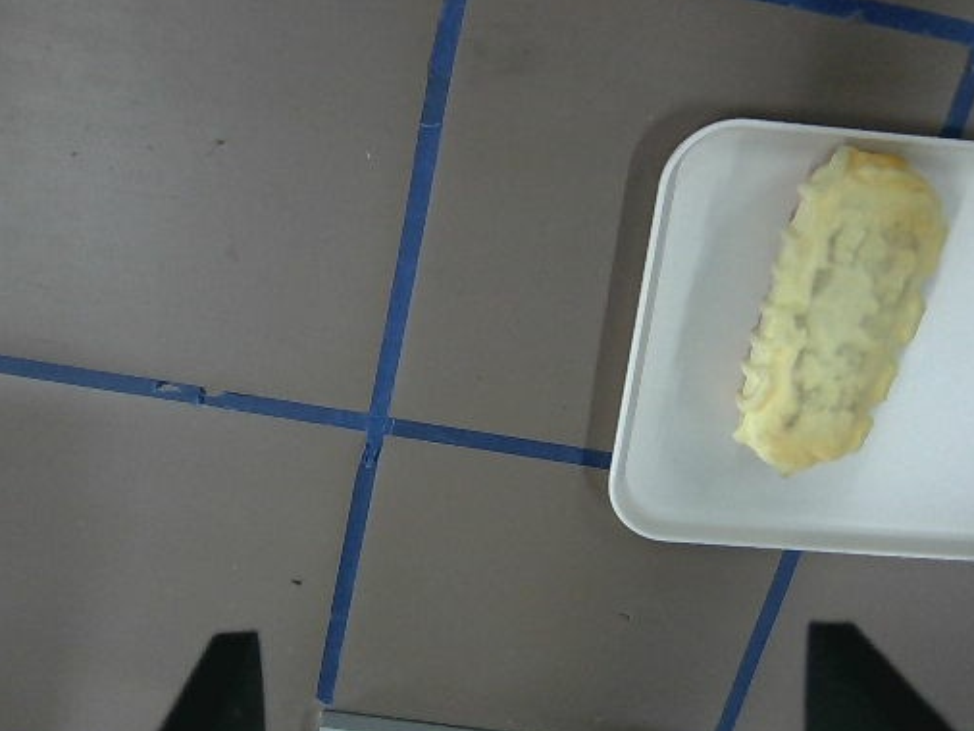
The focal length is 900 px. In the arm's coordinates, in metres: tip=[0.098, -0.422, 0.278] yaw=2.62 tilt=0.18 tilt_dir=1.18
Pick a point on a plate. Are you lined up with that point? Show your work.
Plate: at (961, 472)
Spot straight below the gripper: (472, 274)
Offset right in the image ≈ 0.258 m
Offset up in the image ≈ -0.117 m
Image right, in the arm's axes = (cos(yaw), sin(yaw)) = (cos(2.62), sin(2.62)) = (-0.867, 0.498)
Image up, in the arm's axes = (-sin(yaw), cos(yaw)) = (-0.498, -0.867)
Move = offset right × image right + offset up × image up = 0.258 × (-0.867, 0.498) + (-0.117) × (-0.498, -0.867) = (-0.165, 0.230) m
New position = tip + move = (0.098, -0.422) + (-0.165, 0.230) = (-0.067, -0.192) m
Distance to move = √((-0.165)² + 0.230²) = 0.283 m
Lined up (within 0.02 m)? 0.283 ≥ 0.02, so no
